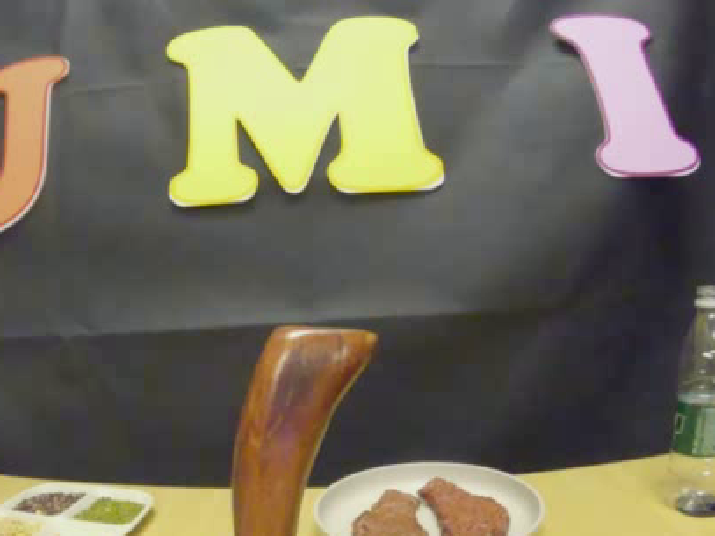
Find the distance between pixel column 568, row 526 and pixel column 116, row 382. Measure in inches. Use a full sentence.
Answer: Measured point to point, pixel column 568, row 526 and pixel column 116, row 382 are 21.0 inches apart.
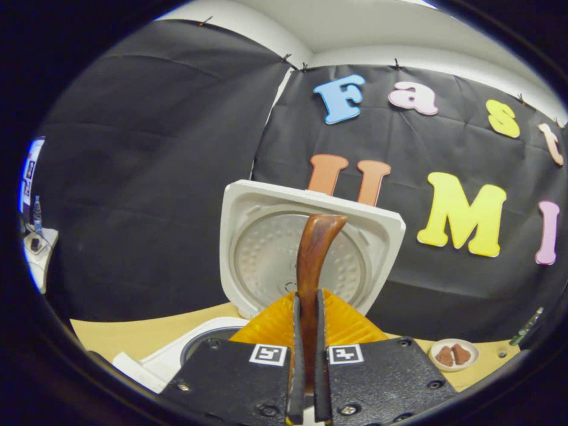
Find the distance between the dark brown wooden spoon @ column 314, row 261 and pixel column 315, row 180. Measure in inches. Use a full sentence.
Answer: Measured point to point, the dark brown wooden spoon @ column 314, row 261 and pixel column 315, row 180 are 24.2 inches apart.
